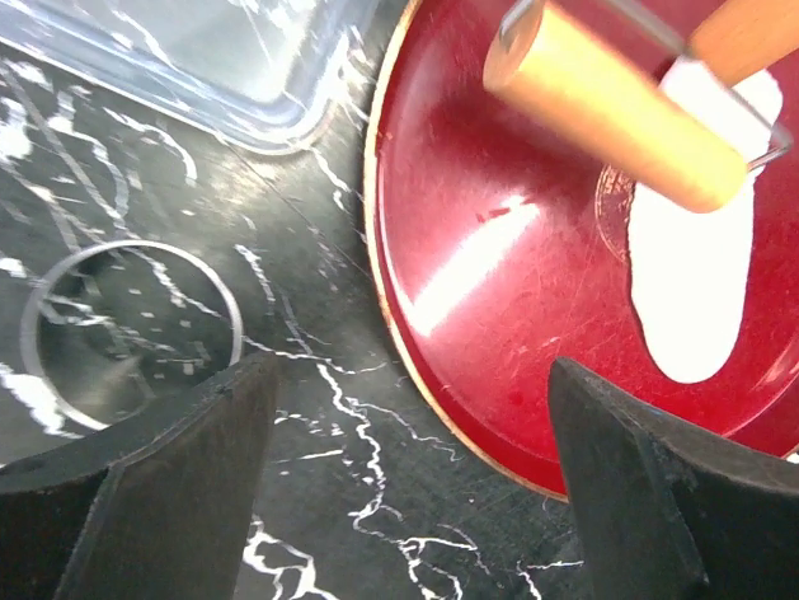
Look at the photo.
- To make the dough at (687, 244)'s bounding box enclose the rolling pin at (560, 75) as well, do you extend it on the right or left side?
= left
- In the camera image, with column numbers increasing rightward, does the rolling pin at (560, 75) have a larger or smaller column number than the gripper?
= larger
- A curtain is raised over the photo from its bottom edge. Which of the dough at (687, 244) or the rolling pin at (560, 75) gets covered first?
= the dough
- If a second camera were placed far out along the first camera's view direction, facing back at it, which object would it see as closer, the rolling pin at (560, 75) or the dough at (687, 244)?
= the dough
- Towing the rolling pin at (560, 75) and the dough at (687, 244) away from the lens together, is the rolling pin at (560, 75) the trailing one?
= yes
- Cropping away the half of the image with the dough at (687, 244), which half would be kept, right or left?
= left
